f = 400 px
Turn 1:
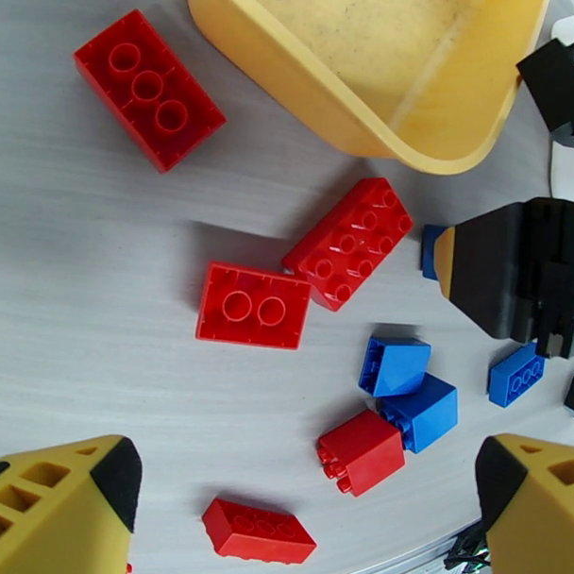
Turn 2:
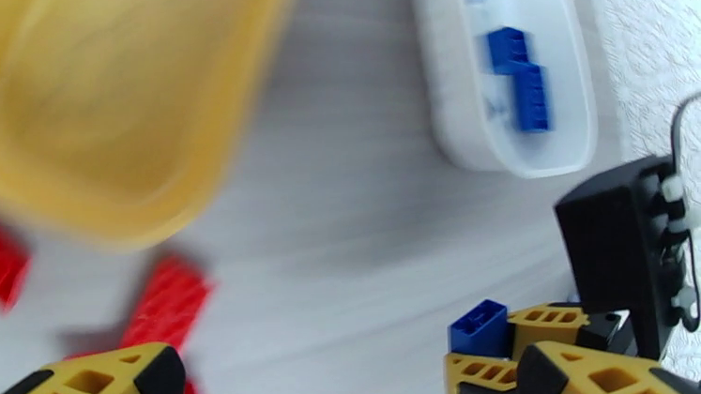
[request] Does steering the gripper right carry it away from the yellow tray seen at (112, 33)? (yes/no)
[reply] yes
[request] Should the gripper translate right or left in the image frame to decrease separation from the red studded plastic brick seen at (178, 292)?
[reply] left
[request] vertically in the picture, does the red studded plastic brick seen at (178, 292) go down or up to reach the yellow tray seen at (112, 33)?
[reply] up
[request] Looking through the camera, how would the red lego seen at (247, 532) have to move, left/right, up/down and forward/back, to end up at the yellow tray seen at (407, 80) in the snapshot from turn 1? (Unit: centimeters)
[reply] right 9.1cm; up 25.3cm; forward 2.4cm
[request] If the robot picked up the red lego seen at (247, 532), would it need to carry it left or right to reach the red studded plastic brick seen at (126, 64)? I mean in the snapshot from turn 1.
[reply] left
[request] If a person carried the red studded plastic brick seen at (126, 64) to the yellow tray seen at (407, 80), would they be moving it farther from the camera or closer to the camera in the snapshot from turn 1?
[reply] farther
